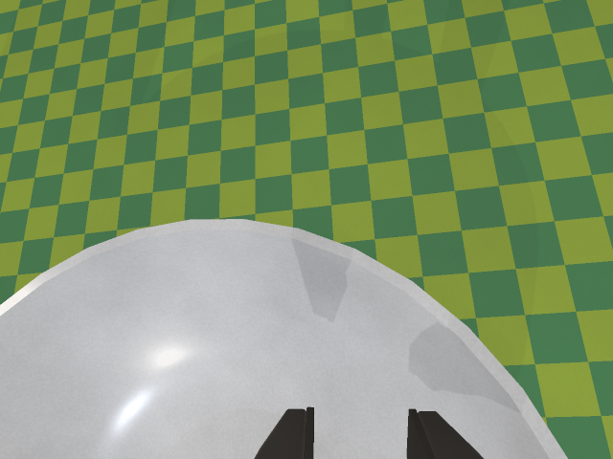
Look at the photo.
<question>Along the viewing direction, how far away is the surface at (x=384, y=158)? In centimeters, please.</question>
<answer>Depth: 16.2cm.</answer>
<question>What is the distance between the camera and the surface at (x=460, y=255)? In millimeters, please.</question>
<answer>Depth: 145mm.</answer>
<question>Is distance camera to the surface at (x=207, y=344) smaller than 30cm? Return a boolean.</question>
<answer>True</answer>
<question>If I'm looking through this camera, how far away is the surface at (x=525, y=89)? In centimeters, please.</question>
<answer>Looks like 15.8cm.</answer>
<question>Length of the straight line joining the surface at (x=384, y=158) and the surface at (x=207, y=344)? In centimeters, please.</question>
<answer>Straight line: 9.6cm.</answer>
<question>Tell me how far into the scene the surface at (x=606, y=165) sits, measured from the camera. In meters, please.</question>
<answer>Its depth is about 0.143m.</answer>
